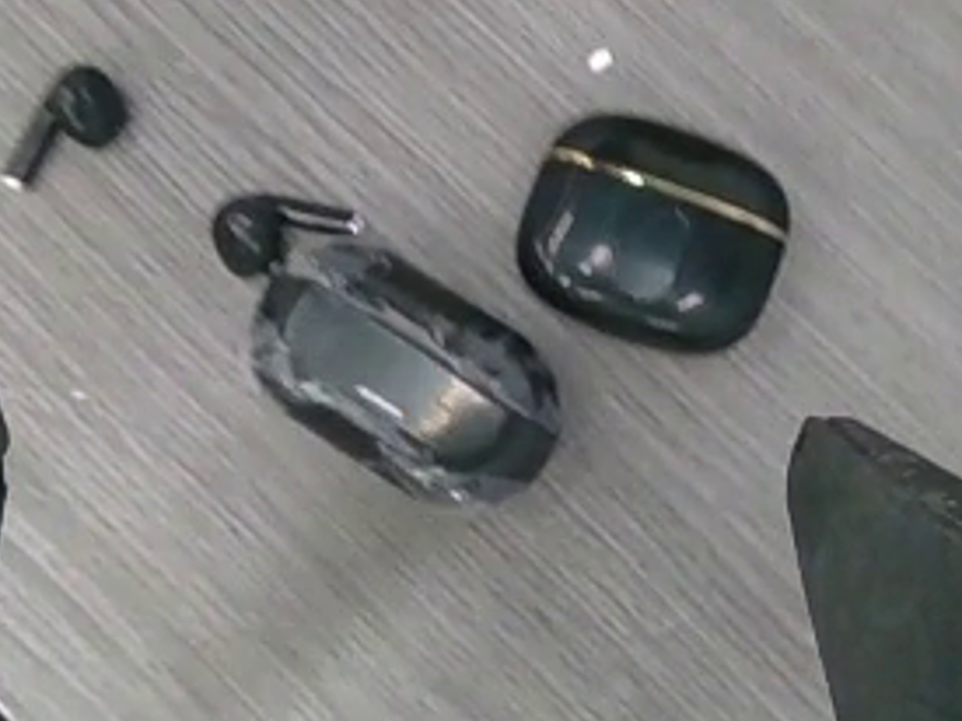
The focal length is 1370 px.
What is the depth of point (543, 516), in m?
0.288
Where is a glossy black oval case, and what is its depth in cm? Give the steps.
Pixel: (655, 229)
Opposite edges: (532, 186), (773, 282)
Size in pixels = √((773 - 532)² + (282 - 186)²) = 259 px
True size ≈ 5.2 cm
Depth = focal length · true size / size in pixels = 1370 · 5.2 / 259 = 27.5 cm
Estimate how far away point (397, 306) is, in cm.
27.1
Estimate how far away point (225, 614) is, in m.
0.288
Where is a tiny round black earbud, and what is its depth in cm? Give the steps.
Pixel: (85, 106)
Opposite edges: (14, 144), (117, 92)
Size in pixels = √((117 - 14)² + (144 - 92)²) = 115 px
True size ≈ 2.6 cm
Depth = focal length · true size / size in pixels = 1370 · 2.6 / 115 = 31.0 cm
